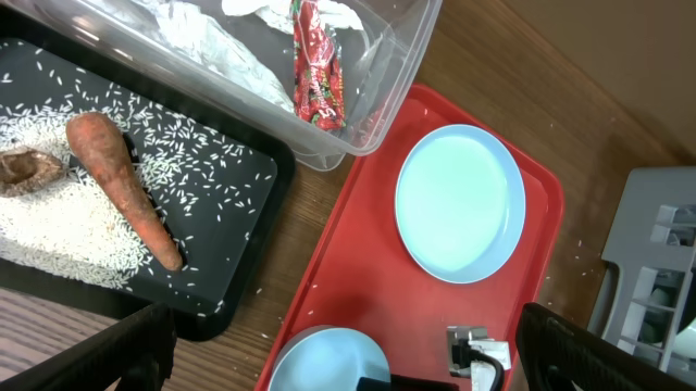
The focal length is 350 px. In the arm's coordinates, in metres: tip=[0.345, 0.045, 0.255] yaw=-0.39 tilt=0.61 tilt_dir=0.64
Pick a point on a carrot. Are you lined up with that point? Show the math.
Carrot: pixel (95, 139)
Spot straight below the gripper: (254, 245)
Error right in the image ≈ -0.126 m
Error up in the image ≈ 0.086 m
Image right, in the arm's axes = (cos(yaw), sin(yaw)) = (cos(-0.39), sin(-0.39)) = (0.925, -0.380)
Image up, in the arm's axes = (-sin(yaw), cos(yaw)) = (0.380, 0.925)
Move = error right × image right + error up × image up = -0.126 × (0.925, -0.380) + 0.086 × (0.380, 0.925) = (-0.084, 0.127) m
Target = tip + move = (0.345, 0.045) + (-0.084, 0.127) = (0.261, 0.172) m
Length of the move = √((-0.084)² + 0.127²) = 0.152 m
Lined up (within 0.02 m)? 0.152 ≥ 0.02, so no
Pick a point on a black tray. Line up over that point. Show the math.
Black tray: pixel (231, 254)
Spot straight below the gripper: (254, 245)
Error right in the image ≈ -0.021 m
Error up in the image ≈ -0.009 m
Image right, in the arm's axes = (cos(yaw), sin(yaw)) = (cos(-0.39), sin(-0.39)) = (0.925, -0.380)
Image up, in the arm's axes = (-sin(yaw), cos(yaw)) = (0.380, 0.925)
Move = error right × image right + error up × image up = -0.021 × (0.925, -0.380) + (-0.009) × (0.380, 0.925) = (-0.023, 0.000) m
Target = tip + move = (0.345, 0.045) + (-0.023, 0.000) = (0.322, 0.045) m
Length of the move = √((-0.023)² + 0.000²) = 0.023 m
Lined up already (within 0.02 m)? 0.023 ≥ 0.02, so no
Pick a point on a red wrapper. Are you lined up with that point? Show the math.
Red wrapper: pixel (320, 109)
Spot straight below the gripper: (254, 245)
Error right in the image ≈ 0.061 m
Error up in the image ≈ 0.139 m
Image right, in the arm's axes = (cos(yaw), sin(yaw)) = (cos(-0.39), sin(-0.39)) = (0.925, -0.380)
Image up, in the arm's axes = (-sin(yaw), cos(yaw)) = (0.380, 0.925)
Move = error right × image right + error up × image up = 0.061 × (0.925, -0.380) + 0.139 × (0.380, 0.925) = (0.109, 0.105) m
Target = tip + move = (0.345, 0.045) + (0.109, 0.105) = (0.454, 0.150) m
Length of the move = √(0.109² + 0.105²) = 0.151 m
Lined up (within 0.02 m)? 0.151 ≥ 0.02, so no
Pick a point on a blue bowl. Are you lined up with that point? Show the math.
Blue bowl: pixel (332, 356)
Spot straight below the gripper: (254, 245)
Error right in the image ≈ 0.082 m
Error up in the image ≈ -0.117 m
Image right, in the arm's axes = (cos(yaw), sin(yaw)) = (cos(-0.39), sin(-0.39)) = (0.925, -0.380)
Image up, in the arm's axes = (-sin(yaw), cos(yaw)) = (0.380, 0.925)
Move = error right × image right + error up × image up = 0.082 × (0.925, -0.380) + (-0.117) × (0.380, 0.925) = (0.031, -0.139) m
Target = tip + move = (0.345, 0.045) + (0.031, -0.139) = (0.376, -0.094) m
Length of the move = √(0.031² + (-0.139)²) = 0.142 m
Lined up (within 0.02 m)? 0.142 ≥ 0.02, so no
